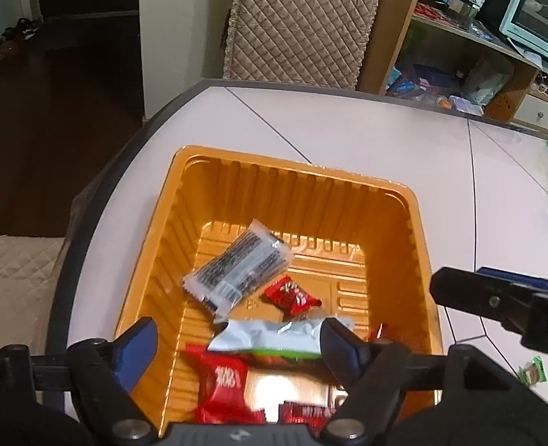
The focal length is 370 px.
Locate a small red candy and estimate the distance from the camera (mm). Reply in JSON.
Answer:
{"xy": [290, 297], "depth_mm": 284}

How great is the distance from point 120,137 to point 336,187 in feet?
4.512

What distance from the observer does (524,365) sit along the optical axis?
301mm

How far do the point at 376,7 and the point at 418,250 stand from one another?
958 mm

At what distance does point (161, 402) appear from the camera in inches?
8.98

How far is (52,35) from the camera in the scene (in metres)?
2.026

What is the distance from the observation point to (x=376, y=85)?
1.030 m

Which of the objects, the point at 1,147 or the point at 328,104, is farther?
the point at 1,147

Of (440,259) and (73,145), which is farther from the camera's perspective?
(73,145)

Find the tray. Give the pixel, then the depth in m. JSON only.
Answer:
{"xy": [297, 180], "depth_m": 0.310}

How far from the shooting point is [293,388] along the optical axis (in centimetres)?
25.5

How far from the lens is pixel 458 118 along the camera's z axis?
57.8 centimetres

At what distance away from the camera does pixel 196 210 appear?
0.312 metres

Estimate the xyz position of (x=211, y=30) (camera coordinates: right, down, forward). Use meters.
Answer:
(-0.215, -0.703, 1.188)

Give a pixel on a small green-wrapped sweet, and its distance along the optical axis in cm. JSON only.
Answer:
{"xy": [532, 370], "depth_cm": 28.2}

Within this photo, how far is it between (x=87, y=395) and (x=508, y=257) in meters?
0.468

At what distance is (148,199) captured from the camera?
13.58 inches

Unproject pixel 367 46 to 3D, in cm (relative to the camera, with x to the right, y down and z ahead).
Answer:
(30.4, -55.1, 103.0)

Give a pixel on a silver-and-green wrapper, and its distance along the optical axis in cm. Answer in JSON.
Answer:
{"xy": [273, 334], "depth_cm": 25.1}

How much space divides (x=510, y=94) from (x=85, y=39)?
244.9 cm

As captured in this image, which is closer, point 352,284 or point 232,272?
point 232,272
